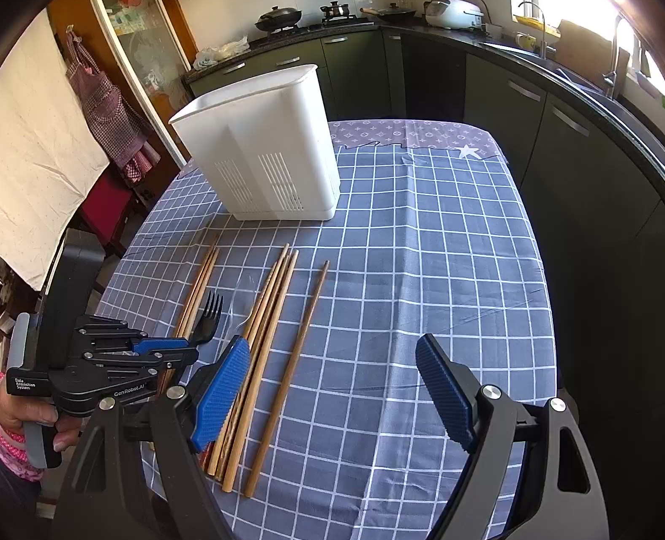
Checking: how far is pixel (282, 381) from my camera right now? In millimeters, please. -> 199 millimeters.
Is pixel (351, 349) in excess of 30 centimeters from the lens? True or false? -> False.
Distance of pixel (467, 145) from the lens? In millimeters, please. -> 321 millimeters.
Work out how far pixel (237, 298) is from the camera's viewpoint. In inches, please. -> 9.9 inches.
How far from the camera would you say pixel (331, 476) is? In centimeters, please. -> 14.9 centimeters.
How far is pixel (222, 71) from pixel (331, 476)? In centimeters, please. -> 185.3 centimeters.
